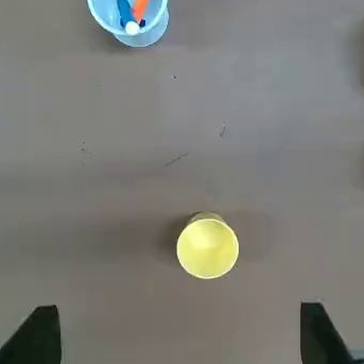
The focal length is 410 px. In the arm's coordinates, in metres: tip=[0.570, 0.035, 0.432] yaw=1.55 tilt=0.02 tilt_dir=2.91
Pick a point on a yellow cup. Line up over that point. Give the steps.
Yellow cup: at (207, 248)
Going straight down, the gripper lands at: (200, 172)
Gap right in the picture ≈ 0.010 m
Gap up in the picture ≈ -0.092 m
Picture right, in the arm's axes = (cos(yaw), sin(yaw)) = (cos(1.55), sin(1.55)) = (0.021, 1.000)
Picture up, in the arm's axes = (-sin(yaw), cos(yaw)) = (-1.000, 0.021)
Move = gap right * picture right + gap up * picture up = 0.010 * (0.021, 1.000) + (-0.092) * (-1.000, 0.021) = (0.092, 0.008) m
Target = tip + move = (0.570, 0.035) + (0.092, 0.008) = (0.662, 0.043) m
Distance to move = sqrt(0.092^2 + 0.008^2) = 0.092 m
Lined up already (within 0.02 m)? 0.092 >= 0.02, so no
